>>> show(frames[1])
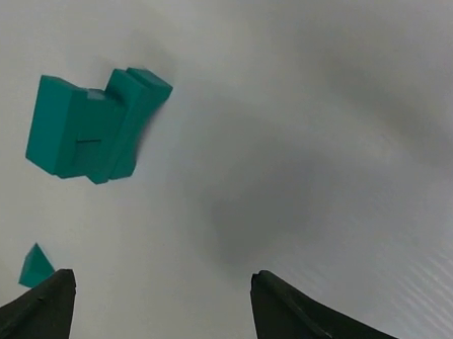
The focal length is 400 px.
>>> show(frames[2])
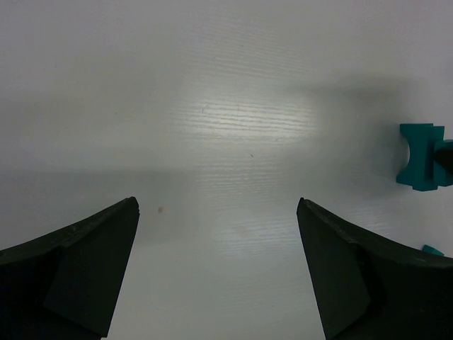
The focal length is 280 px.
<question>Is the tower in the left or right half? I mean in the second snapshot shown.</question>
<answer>right</answer>
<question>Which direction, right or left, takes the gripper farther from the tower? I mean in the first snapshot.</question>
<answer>right</answer>
